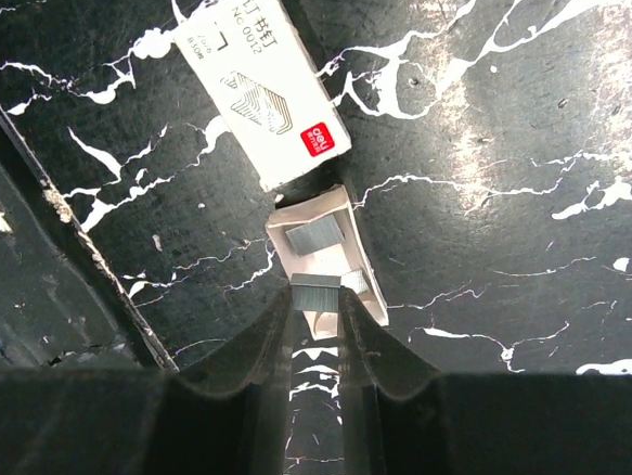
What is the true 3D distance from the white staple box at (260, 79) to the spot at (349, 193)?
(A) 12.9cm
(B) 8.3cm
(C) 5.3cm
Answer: C
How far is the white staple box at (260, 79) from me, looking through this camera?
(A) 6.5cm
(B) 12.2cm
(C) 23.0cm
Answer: B
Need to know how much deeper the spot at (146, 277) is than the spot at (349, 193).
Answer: 2.4cm.
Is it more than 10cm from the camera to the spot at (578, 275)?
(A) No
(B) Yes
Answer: B
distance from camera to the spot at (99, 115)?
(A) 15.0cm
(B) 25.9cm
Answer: A
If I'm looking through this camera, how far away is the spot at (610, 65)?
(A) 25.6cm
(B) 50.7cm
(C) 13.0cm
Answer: C
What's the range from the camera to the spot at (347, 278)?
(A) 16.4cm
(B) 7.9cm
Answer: A
